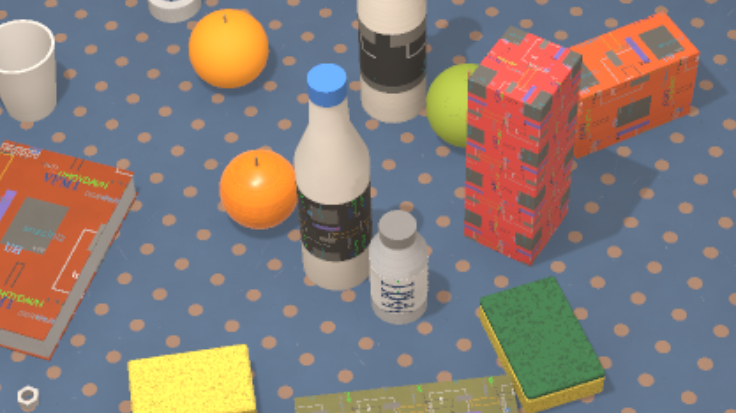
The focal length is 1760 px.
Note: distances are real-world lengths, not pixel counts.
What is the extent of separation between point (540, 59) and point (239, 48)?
32.9cm

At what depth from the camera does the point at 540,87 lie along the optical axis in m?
1.36

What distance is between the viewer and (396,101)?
1.58 m

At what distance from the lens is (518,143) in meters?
1.39

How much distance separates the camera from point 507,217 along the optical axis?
1469mm

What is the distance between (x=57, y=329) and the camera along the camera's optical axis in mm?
1456

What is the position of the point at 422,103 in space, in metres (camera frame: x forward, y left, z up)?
(1.609, -0.050, 0.094)

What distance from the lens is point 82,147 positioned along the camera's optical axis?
5.242 feet

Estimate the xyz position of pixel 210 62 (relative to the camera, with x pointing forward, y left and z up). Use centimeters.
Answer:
(159.3, 14.3, 13.1)

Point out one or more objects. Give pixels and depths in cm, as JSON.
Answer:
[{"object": "cup", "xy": [22, 67], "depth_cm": 162.8}, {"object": "box", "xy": [632, 82], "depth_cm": 152.7}, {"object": "sponge", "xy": [540, 345], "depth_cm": 141.9}]

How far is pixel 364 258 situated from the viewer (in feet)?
4.84

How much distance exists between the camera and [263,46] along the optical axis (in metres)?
1.61

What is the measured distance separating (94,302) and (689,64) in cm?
55.4
